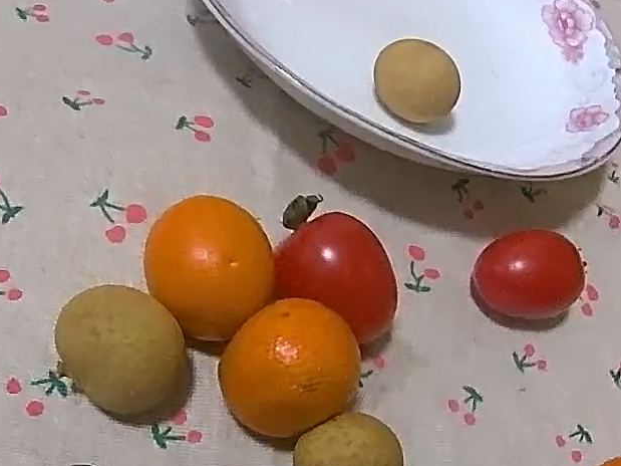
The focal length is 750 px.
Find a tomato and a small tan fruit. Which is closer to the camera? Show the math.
Tomato: pixel (531, 273), depth: about 21.0 cm
Small tan fruit: pixel (118, 340), depth: about 16.8 cm
Compare the depths: 16.8 < 21.0
Closer: small tan fruit
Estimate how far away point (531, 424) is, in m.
0.21
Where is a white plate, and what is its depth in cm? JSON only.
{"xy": [542, 109], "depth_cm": 26.8}
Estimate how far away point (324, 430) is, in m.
0.17
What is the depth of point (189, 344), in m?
0.20
